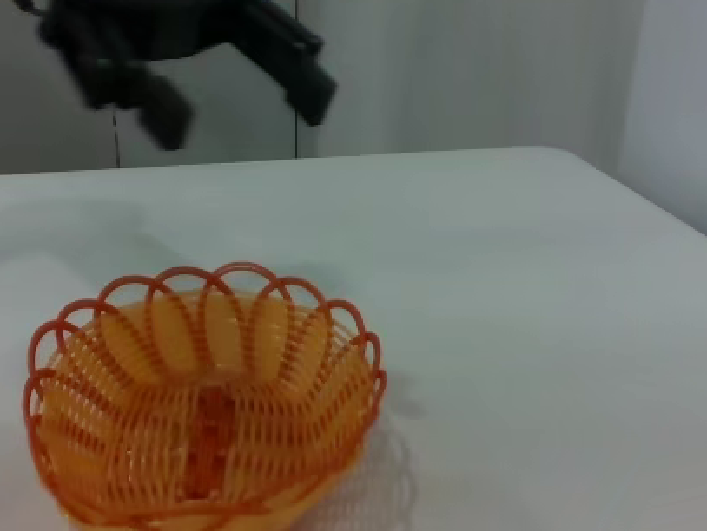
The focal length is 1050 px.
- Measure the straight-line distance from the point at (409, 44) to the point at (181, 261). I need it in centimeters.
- 75.2 centimeters
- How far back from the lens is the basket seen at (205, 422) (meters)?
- 0.463 meters
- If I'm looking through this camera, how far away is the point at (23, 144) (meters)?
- 1.717 meters
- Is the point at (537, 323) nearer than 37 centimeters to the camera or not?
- No
